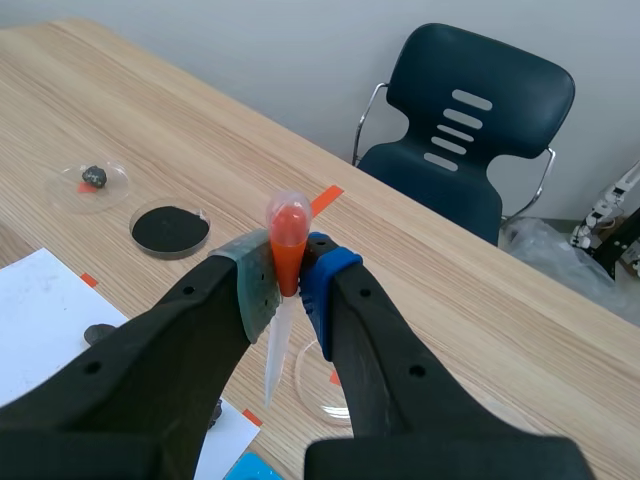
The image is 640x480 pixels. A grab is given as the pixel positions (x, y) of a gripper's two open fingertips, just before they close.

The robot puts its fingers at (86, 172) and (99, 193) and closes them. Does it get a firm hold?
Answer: Yes

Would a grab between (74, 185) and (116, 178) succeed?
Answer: Yes

